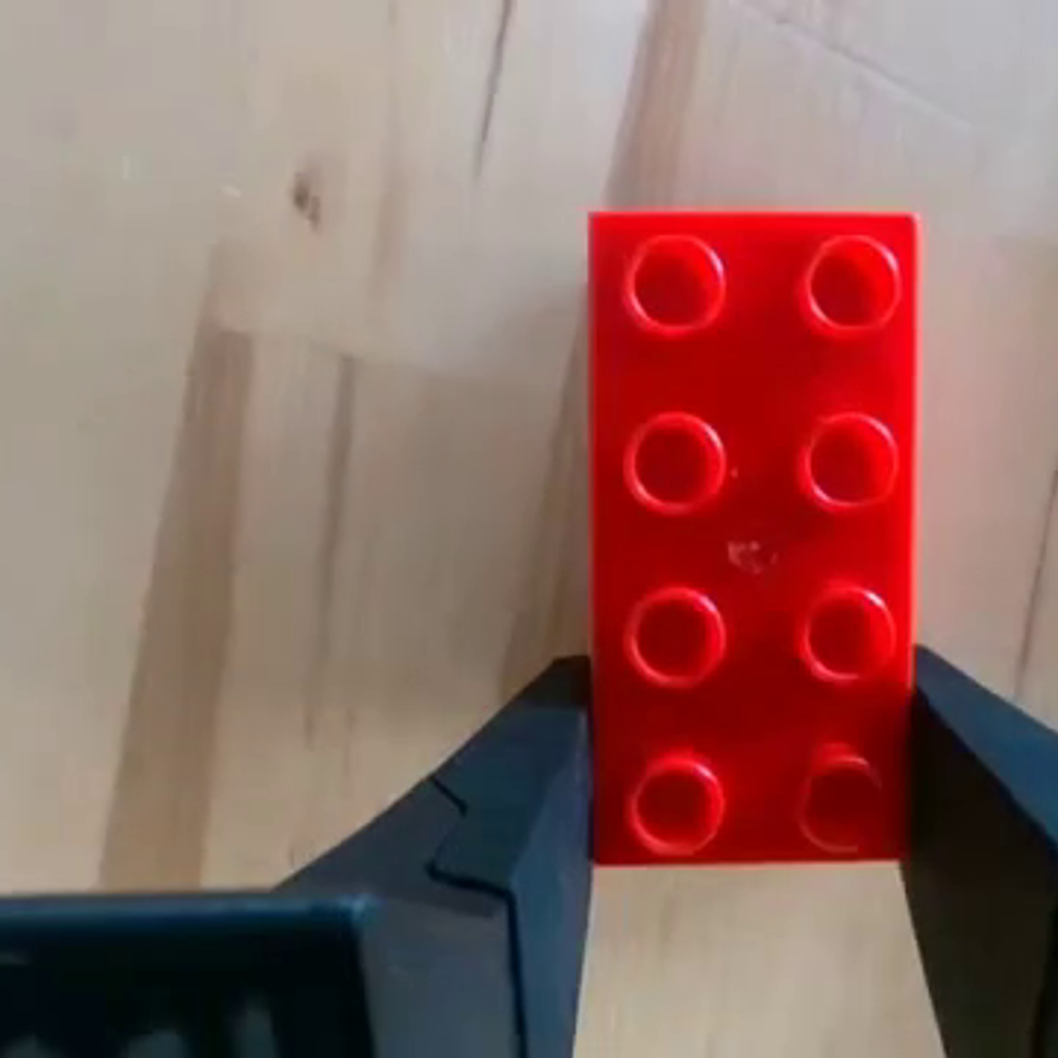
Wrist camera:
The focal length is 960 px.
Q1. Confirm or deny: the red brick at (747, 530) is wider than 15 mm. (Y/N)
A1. Y.

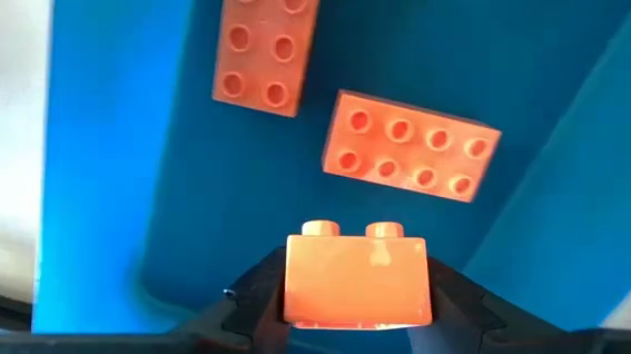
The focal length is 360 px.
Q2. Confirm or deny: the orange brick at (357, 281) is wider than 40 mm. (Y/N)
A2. N.

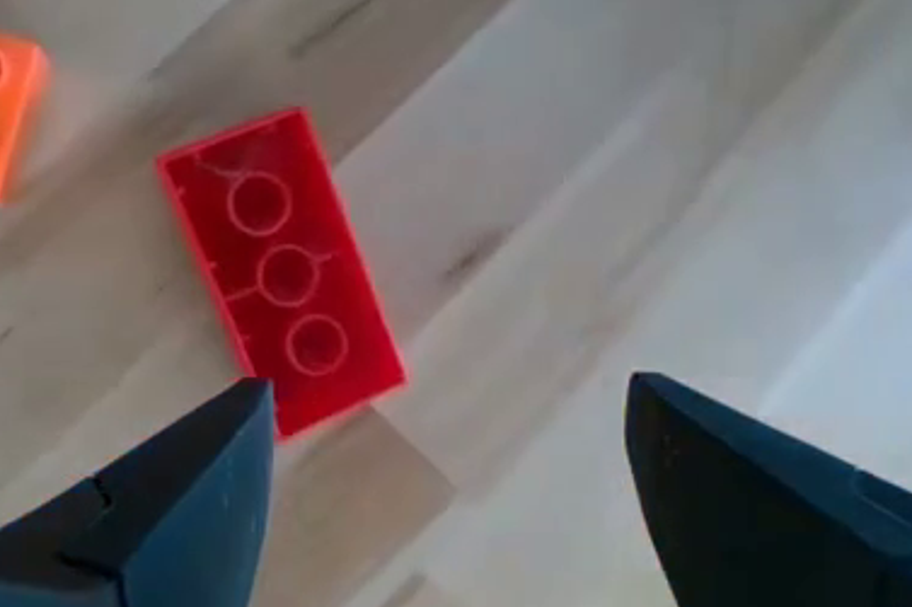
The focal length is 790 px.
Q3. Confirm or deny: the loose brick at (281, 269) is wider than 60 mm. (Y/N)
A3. N.

